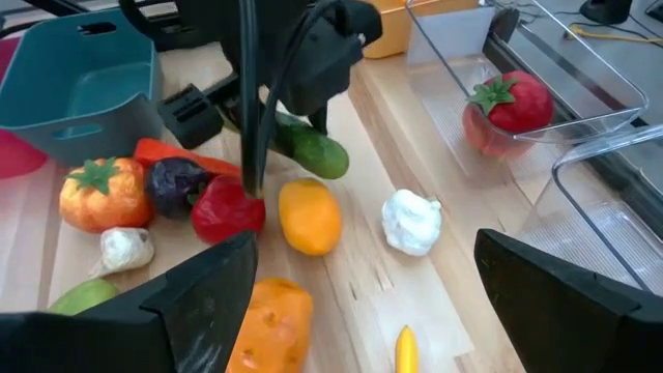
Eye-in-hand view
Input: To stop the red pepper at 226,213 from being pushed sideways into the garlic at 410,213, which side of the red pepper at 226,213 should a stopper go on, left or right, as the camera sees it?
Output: right
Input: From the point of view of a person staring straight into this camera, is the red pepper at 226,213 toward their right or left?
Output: right
